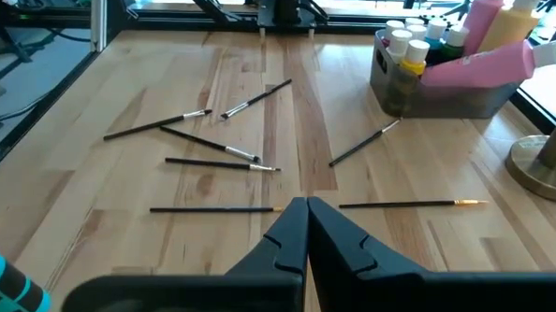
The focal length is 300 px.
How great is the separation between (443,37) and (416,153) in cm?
19.7

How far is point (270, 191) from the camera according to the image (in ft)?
1.129

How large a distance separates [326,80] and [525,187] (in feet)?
1.046

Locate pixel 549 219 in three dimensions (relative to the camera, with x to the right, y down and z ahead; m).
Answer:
(0.297, 0.069, 0.325)

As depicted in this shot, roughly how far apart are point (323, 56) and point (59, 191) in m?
0.480

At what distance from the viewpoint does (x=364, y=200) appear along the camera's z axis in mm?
338

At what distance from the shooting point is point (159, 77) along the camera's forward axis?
20.36 inches

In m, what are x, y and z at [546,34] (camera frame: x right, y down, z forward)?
(2.499, -1.139, 2.774)

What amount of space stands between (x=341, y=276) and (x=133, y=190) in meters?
0.324

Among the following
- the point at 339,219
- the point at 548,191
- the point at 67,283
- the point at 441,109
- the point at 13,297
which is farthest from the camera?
the point at 441,109

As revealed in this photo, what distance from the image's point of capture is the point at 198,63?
0.557 meters

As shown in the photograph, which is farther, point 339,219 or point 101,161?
point 101,161

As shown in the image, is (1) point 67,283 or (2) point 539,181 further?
(2) point 539,181

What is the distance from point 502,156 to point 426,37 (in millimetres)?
205

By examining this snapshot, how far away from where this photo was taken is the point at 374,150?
0.398m

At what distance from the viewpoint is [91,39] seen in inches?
22.90

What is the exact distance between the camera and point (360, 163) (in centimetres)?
38.1

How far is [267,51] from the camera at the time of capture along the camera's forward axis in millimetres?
598

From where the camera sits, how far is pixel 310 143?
40.5 centimetres

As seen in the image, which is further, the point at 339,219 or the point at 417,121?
the point at 417,121

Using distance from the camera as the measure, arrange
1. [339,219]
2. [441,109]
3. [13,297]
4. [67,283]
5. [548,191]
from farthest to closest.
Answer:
[441,109], [548,191], [67,283], [13,297], [339,219]

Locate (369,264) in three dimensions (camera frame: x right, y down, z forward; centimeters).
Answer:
(1.8, 2.2, 6.1)

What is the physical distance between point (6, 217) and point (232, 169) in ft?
0.765
